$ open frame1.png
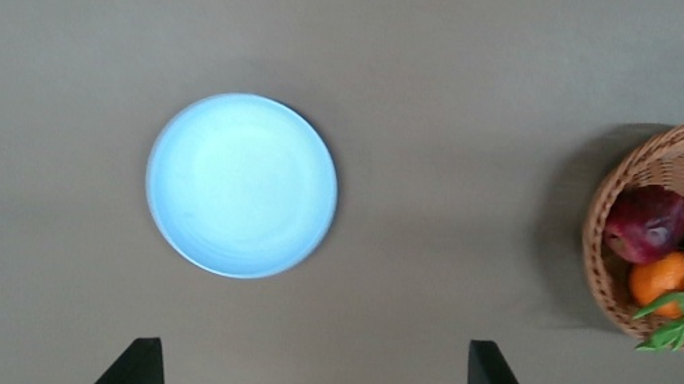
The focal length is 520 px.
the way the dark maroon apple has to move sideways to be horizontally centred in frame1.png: left.
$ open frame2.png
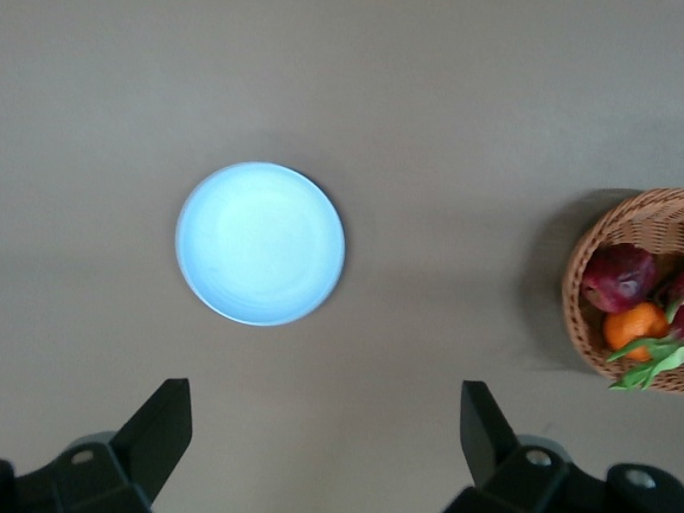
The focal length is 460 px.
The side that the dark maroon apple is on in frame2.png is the right.
